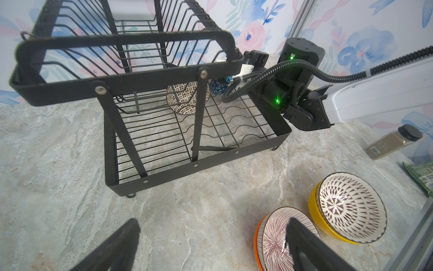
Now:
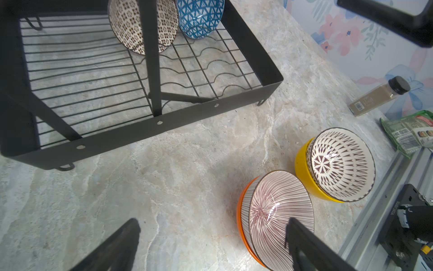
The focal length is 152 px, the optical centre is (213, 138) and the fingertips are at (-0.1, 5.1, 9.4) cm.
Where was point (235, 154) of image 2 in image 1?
[253, 192]
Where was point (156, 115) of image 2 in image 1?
[194, 160]
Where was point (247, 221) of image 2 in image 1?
[261, 250]
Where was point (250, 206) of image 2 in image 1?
[264, 234]
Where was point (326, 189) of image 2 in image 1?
[340, 229]
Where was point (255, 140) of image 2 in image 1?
[271, 180]
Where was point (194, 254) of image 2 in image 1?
out of view
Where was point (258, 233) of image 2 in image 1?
[273, 265]
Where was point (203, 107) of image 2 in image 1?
[227, 153]
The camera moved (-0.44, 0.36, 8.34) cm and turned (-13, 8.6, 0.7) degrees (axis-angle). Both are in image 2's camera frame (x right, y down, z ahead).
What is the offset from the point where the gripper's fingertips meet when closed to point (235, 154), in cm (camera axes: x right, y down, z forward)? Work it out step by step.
In image 1: (253, 192)
Lens distortion: small
Without the rotation = (253, 192) rotated by (13, -8.6, -0.7) degrees = (228, 154)
Disparity in x = 228 - 235 = -7 px, too small to triangulate
Depth ~ 29.6 cm
Right of the camera ~ 4.4 cm
Down from the camera ~ 2.9 cm
From the fingertips = (right, down, depth) - fingertips = (4.4, 2.9, 29.6) - (-0.1, 5.1, 9.4) = (4.5, -2.2, 20.2) cm
If I closed now, would that point be between the fingertips? no
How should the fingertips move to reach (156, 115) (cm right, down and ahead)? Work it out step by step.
In image 1: (194, 160)
Lens distortion: small
Without the rotation = (194, 160) rotated by (13, -8.6, -0.7) degrees = (170, 126)
Disparity in x = 170 - 156 = 14 px
Pixels from centre = 170 - 213 = -43 px
Depth = (focal length * move right - pixels from centre * move ahead) / disparity = (152 * (-0.44) - (-43) * 8.34) / 14 = (-66.88 - (-358.62)) / 14 = 291.74 / 14 = 20.8 cm
Right of the camera ~ -7.7 cm
Down from the camera ~ -3.0 cm
From the fingertips = (right, down, depth) - fingertips = (-7.7, -3.0, 20.8) - (-0.1, 5.1, 9.4) = (-7.6, -8.1, 11.4) cm
If I closed now, would that point be between the fingertips? no
